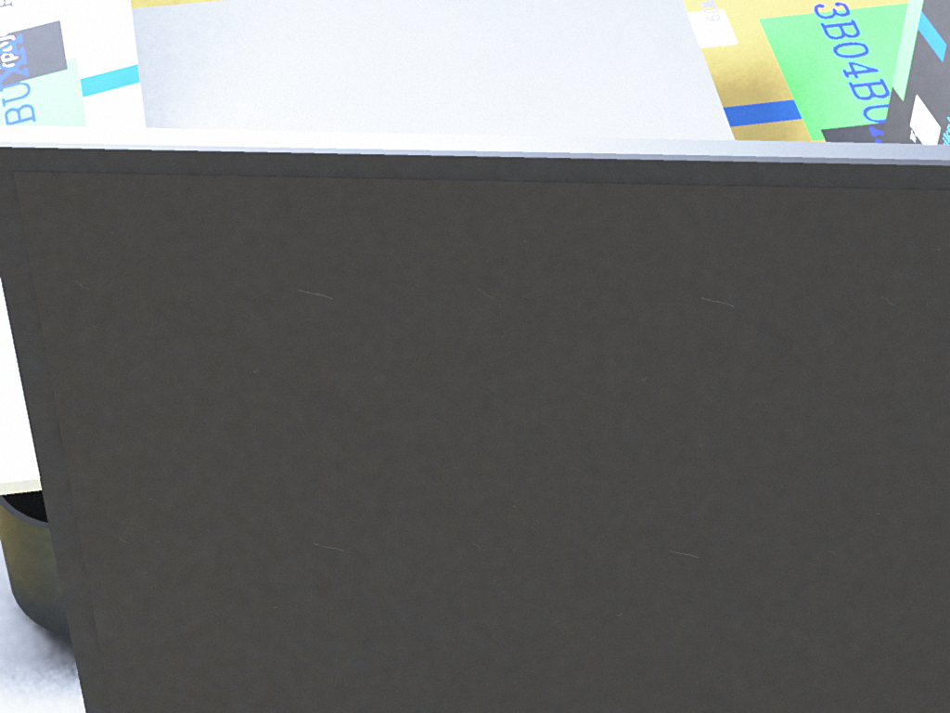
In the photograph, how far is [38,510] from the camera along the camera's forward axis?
1.050 meters

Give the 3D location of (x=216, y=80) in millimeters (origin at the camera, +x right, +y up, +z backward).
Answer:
(-119, 128, -1024)

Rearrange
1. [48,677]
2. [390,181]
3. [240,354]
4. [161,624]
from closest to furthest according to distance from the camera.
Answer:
1. [390,181]
2. [240,354]
3. [161,624]
4. [48,677]

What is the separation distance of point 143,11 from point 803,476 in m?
0.519

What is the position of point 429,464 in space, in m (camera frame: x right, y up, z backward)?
(-0.014, -0.032, -0.651)

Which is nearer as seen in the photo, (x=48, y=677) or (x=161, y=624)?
(x=161, y=624)

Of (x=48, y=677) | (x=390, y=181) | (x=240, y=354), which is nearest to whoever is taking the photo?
(x=390, y=181)

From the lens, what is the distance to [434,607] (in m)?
0.701

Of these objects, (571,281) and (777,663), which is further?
(777,663)

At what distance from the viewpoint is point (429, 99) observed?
101.7cm

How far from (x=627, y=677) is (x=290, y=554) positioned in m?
0.124

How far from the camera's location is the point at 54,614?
1.005 m

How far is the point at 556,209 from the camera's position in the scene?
0.577 meters

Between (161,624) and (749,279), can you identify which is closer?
(749,279)

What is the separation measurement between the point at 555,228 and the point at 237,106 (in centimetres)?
45.6

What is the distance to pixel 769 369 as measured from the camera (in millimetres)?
620

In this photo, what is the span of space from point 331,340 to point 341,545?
0.090m

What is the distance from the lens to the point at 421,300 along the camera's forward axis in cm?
60.2

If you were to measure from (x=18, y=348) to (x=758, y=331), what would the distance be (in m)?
0.206

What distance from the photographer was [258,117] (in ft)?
3.302

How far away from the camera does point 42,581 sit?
38.96 inches

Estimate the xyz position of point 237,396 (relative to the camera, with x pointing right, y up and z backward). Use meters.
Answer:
(-0.068, -0.012, -0.631)

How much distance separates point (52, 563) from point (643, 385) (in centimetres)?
43.0
